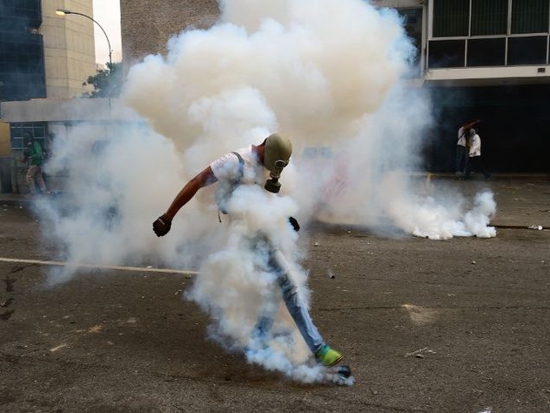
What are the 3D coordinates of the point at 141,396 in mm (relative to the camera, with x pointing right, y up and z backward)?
(-765, -1085, -3055)

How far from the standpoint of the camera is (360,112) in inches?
257

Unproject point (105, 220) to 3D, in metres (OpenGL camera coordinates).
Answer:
(-2.16, -0.18, -6.82)

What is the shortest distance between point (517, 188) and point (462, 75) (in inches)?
157

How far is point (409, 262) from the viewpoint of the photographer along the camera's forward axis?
6.02 meters

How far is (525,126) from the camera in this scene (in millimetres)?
16231

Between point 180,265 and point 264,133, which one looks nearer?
point 264,133

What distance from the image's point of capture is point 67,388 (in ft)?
10.4

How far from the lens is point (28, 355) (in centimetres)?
368

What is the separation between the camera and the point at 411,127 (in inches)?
444

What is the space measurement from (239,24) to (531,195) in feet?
28.3

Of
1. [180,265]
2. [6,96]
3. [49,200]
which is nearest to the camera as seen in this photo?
[180,265]

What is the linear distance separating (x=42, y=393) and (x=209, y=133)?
2.32 m

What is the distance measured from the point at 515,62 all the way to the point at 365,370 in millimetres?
14047

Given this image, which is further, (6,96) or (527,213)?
(6,96)

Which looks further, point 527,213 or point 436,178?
point 436,178

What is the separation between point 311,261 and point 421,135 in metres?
10.8

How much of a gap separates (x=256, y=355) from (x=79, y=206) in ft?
20.1

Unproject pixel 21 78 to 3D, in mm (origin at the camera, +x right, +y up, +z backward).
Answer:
(-11648, 5856, -24548)

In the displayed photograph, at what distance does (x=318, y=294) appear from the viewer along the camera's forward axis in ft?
16.2

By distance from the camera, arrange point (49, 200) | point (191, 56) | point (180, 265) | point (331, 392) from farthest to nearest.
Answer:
point (49, 200)
point (180, 265)
point (191, 56)
point (331, 392)

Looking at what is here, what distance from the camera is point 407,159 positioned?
36.6 feet

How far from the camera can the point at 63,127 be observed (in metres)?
14.3
